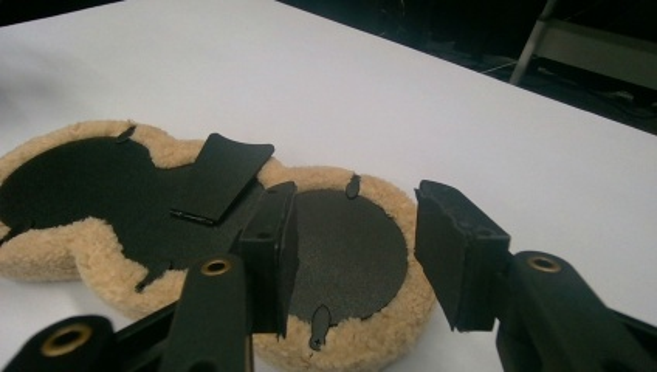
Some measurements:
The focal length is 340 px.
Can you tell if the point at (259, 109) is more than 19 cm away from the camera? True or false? true
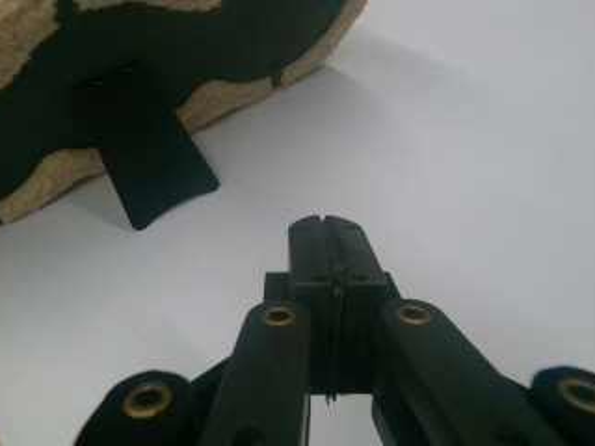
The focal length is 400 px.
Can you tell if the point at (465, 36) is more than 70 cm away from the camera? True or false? false
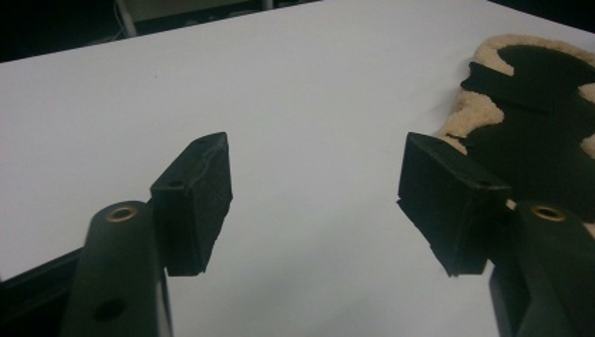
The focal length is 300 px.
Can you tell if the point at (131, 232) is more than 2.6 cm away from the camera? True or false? true
